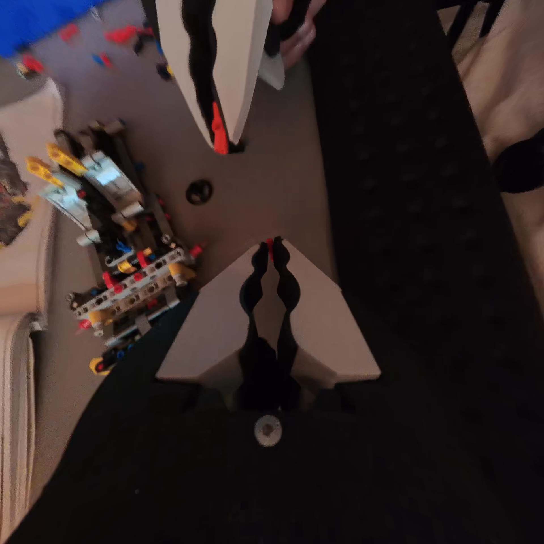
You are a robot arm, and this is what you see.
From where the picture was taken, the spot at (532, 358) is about 113 mm away.
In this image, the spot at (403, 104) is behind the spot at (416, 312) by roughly 32 mm.
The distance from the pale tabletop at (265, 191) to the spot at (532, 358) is 187 mm.
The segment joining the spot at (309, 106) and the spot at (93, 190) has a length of 187 mm.
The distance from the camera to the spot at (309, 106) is 197 mm.
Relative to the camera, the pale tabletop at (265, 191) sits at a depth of 185 mm.
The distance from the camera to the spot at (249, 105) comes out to 114 mm.
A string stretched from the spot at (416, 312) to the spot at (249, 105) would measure 141 mm.
